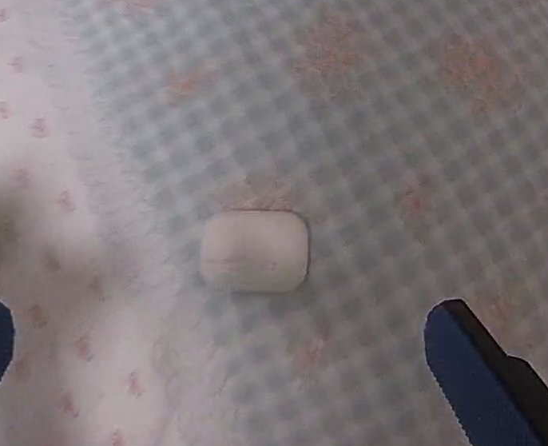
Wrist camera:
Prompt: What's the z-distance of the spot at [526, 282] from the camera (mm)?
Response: About 253 mm from the camera.

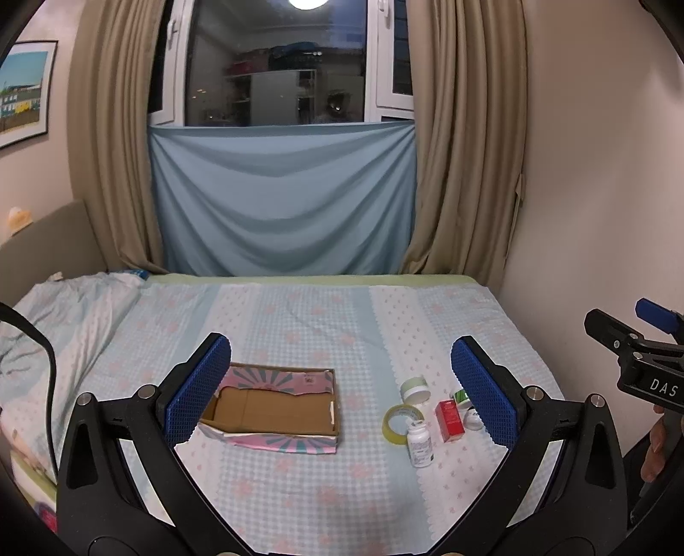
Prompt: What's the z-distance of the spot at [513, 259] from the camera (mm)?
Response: About 1049 mm from the camera.

